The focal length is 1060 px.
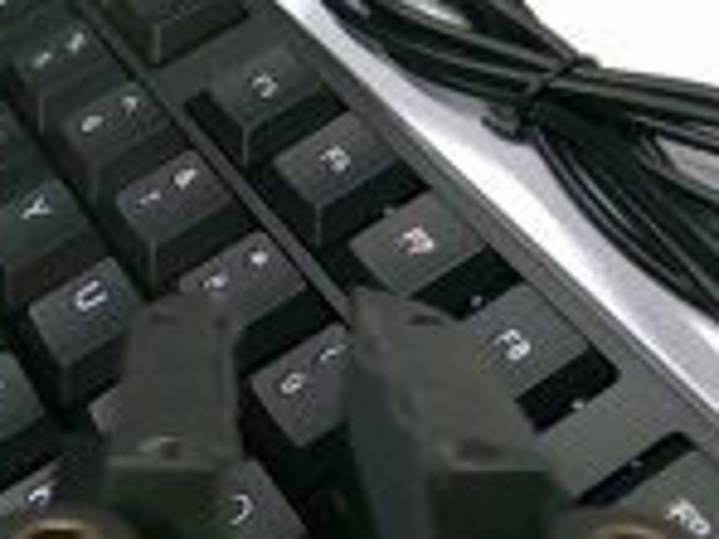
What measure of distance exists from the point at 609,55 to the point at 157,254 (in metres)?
0.091

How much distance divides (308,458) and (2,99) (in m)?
0.089

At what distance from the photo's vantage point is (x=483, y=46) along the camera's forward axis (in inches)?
7.06

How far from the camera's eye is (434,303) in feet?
0.461

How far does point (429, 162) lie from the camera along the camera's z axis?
0.155 meters

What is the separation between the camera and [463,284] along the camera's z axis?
14.1 cm

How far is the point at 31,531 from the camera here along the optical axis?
2.59 inches

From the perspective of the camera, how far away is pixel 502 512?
71 millimetres

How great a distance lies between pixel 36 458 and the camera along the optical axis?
13.0 centimetres

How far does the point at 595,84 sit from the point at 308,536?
88mm

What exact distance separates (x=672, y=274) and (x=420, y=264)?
0.138ft

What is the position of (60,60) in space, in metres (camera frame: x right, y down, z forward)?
(-0.050, -0.035, 0.171)

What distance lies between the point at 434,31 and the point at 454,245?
5.5cm

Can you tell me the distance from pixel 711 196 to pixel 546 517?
0.103m

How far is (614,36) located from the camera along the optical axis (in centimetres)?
19.5

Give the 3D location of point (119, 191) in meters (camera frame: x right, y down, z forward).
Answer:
(-0.036, -0.012, 0.157)

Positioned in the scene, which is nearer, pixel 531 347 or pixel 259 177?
pixel 531 347

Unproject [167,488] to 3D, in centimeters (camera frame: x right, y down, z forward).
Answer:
(-1.3, 1.5, 7.2)

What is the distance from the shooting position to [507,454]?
0.238 feet
